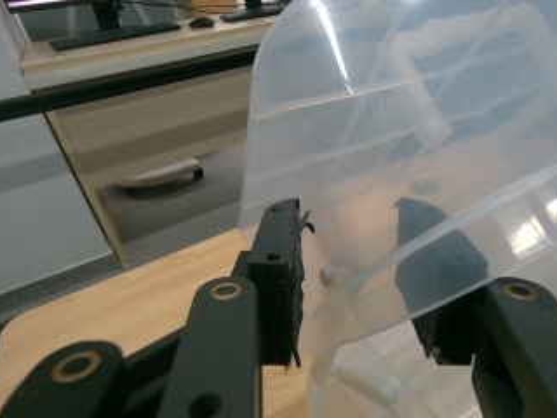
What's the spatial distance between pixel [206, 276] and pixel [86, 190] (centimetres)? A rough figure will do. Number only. 105
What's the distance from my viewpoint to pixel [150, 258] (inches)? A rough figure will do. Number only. 60
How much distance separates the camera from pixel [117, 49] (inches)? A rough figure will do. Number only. 48
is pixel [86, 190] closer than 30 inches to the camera nope
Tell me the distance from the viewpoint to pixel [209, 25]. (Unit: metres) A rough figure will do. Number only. 1.44
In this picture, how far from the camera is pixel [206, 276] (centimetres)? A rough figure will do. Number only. 46
